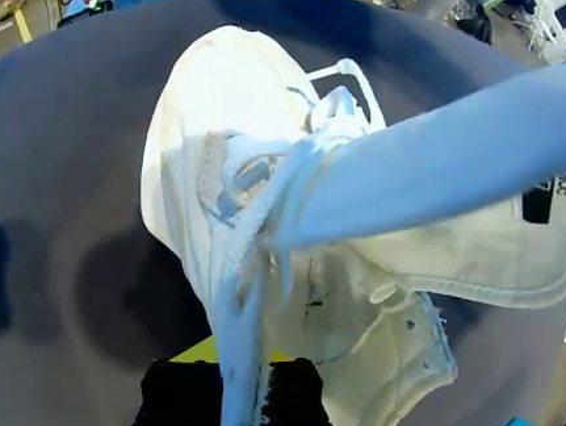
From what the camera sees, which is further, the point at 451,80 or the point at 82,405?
the point at 451,80

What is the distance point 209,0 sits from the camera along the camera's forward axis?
0.19 metres

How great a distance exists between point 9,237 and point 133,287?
0.399ft

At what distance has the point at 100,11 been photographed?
555 millimetres

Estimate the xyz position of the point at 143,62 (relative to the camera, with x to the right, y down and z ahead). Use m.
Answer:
(-0.104, -0.122, 0.176)

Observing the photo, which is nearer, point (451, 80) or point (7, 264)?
point (7, 264)

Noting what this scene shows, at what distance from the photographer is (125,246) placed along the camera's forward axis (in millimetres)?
165

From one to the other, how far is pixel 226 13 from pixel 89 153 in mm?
165

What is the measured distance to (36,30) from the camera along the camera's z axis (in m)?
0.77

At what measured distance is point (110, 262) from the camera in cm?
16.1

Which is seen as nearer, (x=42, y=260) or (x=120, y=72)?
(x=42, y=260)

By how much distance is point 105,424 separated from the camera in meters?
0.14

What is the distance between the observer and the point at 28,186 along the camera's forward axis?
0.485 feet

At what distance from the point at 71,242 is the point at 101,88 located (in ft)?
0.40

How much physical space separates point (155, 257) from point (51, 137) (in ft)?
0.43

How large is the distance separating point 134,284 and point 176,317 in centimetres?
3.7

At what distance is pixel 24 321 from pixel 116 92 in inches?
7.97

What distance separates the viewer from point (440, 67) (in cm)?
24.7

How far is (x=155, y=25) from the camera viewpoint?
0.18m

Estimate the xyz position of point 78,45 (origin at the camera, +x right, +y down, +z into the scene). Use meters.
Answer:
(-0.172, -0.156, 0.163)

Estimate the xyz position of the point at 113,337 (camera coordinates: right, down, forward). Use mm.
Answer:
(-118, 89, 156)
